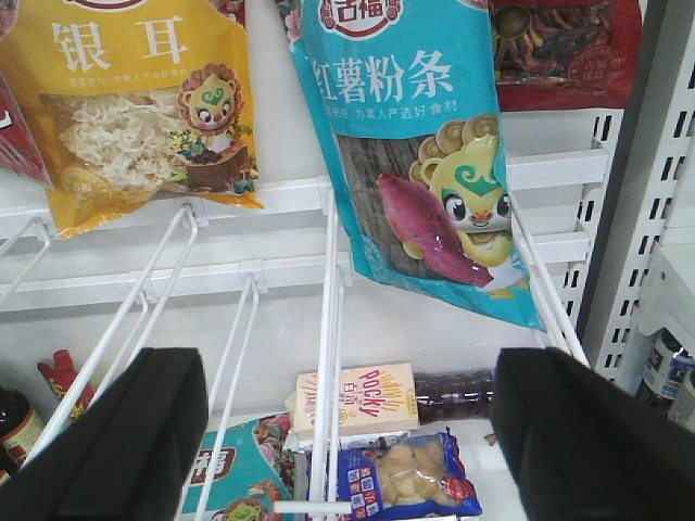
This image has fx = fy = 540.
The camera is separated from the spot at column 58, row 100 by 0.408 meters.
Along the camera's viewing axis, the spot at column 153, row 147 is 0.439 meters out.
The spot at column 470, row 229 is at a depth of 0.407 meters.
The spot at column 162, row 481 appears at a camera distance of 0.091 meters.
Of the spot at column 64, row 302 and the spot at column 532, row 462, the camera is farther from the spot at column 64, row 302.
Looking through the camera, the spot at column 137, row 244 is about 0.584 meters away.
